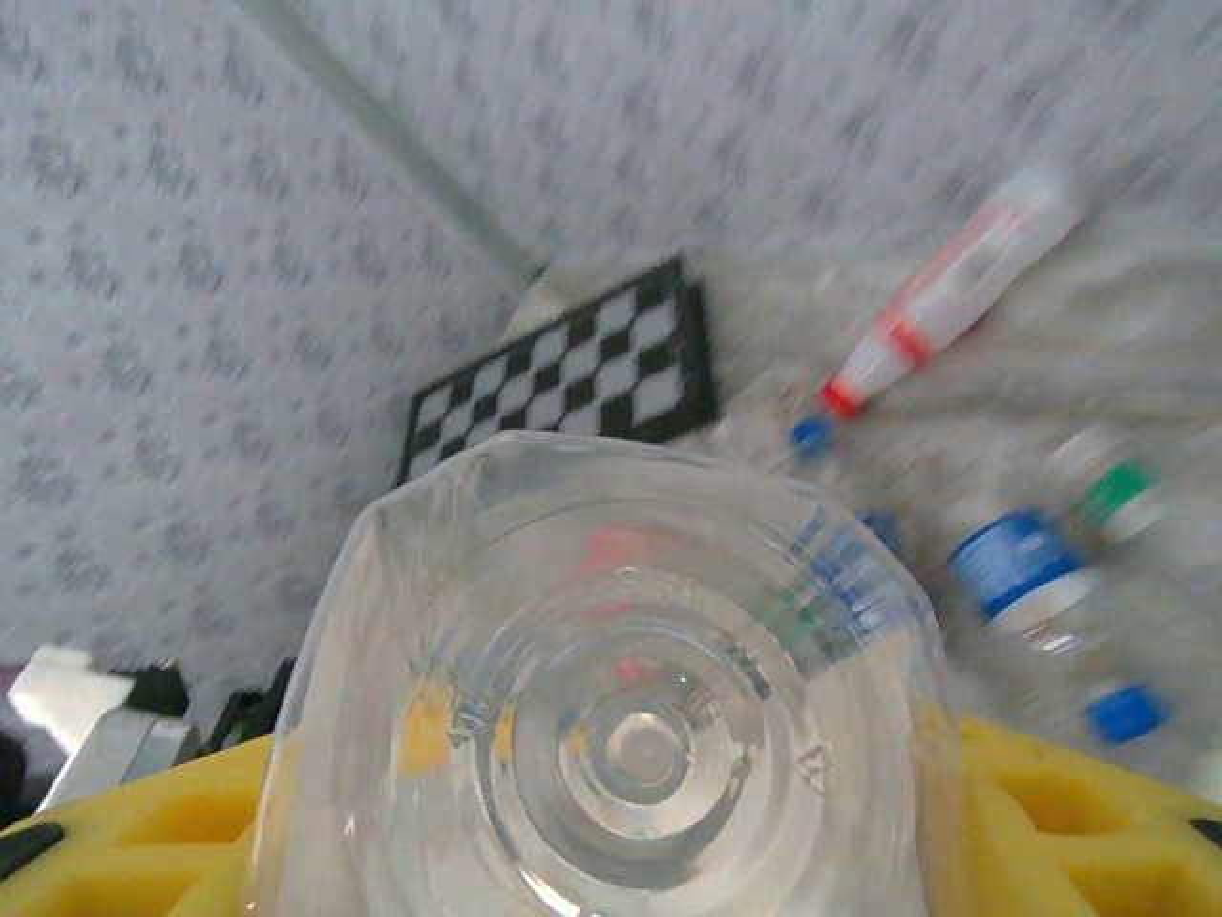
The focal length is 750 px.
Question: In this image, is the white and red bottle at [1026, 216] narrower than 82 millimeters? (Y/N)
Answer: Y

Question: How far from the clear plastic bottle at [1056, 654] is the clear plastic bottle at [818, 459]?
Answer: About 203 millimeters, straight-line.

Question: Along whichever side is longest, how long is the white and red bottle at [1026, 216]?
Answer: I'd put the white and red bottle at [1026, 216] at 224 millimeters.

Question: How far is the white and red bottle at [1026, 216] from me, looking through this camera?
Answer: Looks like 486 millimeters.

